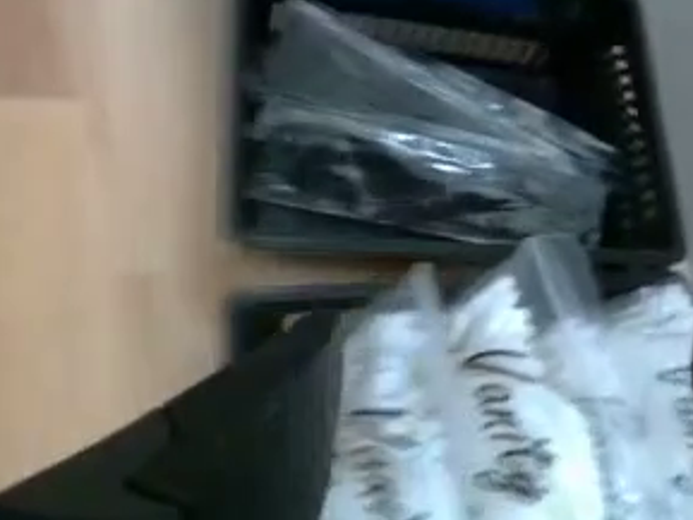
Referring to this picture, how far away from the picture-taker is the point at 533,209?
0.281 meters

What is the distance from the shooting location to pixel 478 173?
27.8 centimetres

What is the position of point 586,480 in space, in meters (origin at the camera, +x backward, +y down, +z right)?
(-0.193, 0.056, 0.061)

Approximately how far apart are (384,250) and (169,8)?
12.5 cm

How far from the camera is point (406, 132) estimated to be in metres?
0.275

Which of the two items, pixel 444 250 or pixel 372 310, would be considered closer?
pixel 372 310

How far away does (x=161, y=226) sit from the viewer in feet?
0.874

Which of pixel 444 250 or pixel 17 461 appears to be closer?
pixel 17 461

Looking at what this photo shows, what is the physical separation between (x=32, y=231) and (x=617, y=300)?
185 millimetres

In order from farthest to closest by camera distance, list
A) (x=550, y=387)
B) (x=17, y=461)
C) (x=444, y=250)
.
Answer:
(x=444, y=250), (x=17, y=461), (x=550, y=387)

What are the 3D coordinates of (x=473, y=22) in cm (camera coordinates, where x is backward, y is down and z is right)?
(-29.3, -9.2, 4.9)

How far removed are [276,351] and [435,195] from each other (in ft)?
0.631

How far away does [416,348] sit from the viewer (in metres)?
0.190

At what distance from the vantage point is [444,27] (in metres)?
0.295

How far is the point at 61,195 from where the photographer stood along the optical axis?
0.857 feet

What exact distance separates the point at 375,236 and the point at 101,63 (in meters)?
0.112

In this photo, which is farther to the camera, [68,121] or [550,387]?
[68,121]

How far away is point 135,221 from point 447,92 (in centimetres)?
11.6

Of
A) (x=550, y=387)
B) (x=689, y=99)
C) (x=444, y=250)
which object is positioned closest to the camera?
(x=550, y=387)

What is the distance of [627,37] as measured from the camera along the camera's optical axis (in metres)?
0.285

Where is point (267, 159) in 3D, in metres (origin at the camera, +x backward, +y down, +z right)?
(-0.269, -0.035, -0.026)

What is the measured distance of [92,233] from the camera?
0.260 meters

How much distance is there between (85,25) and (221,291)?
0.350ft
